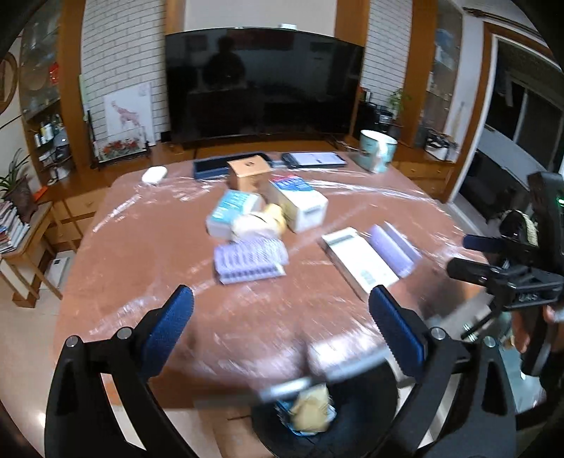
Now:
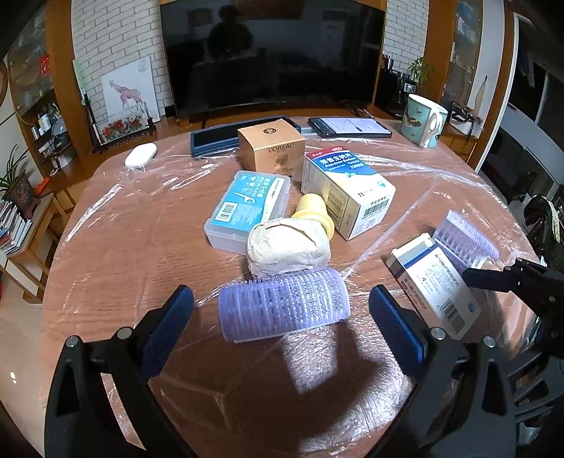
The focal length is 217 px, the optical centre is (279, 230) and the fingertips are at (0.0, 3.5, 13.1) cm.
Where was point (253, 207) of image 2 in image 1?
[237, 211]
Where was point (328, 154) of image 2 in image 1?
[285, 180]
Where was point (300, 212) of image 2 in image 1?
[263, 213]
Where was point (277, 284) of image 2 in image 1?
[247, 243]
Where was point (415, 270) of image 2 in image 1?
[337, 247]
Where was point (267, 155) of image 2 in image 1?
[247, 180]
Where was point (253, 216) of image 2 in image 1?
[237, 215]
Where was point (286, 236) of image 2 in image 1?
[252, 220]
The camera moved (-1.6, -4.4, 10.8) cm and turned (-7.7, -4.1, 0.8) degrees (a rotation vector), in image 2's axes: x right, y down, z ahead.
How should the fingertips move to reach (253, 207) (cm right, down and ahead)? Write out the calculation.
Same point in image 1: (237, 211)
Lens distortion: small
Corrected for the turn = (237, 211) rotated by (7.7, 4.1, -0.8) degrees = (252, 182)
Shift in y = 182 - 207 = -25 px
Pixels from centre = 182 - 230 = -48 px
Depth = (focal length * move down - pixels from centre * move ahead) / shift = (217 * (-4.4) - (-48) * 10.8) / (-25) = (-954.8 - (-518.4)) / (-25) = -436.4 / (-25) = 17.5 cm
Right of the camera = (x - centre x) * depth / focal length = (253 - 279) * 17.5 / 217 = -2.1 cm
Down from the camera = (y - centre y) * depth / focal length = (207 - 230) * 17.5 / 217 = -1.9 cm
Offset = (right, down, depth) - fingertips = (-2.1, -1.9, 17.5) - (0.0, 3.5, 13.1) = (-2.1, -5.4, 4.4) cm
Would closing now pinch that exact spot? no
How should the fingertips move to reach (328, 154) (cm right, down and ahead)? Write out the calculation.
Same point in image 1: (285, 180)
Lens distortion: too large to triangulate
Depth by eye ≈ 18.9 cm
Right of the camera ≈ 4.5 cm
Down from the camera ≈ -7.0 cm
Offset = (right, down, depth) - fingertips = (4.5, -7.0, 18.9) - (0.0, 3.5, 13.1) = (4.5, -10.5, 5.8) cm
Would closing now pinch that exact spot? no
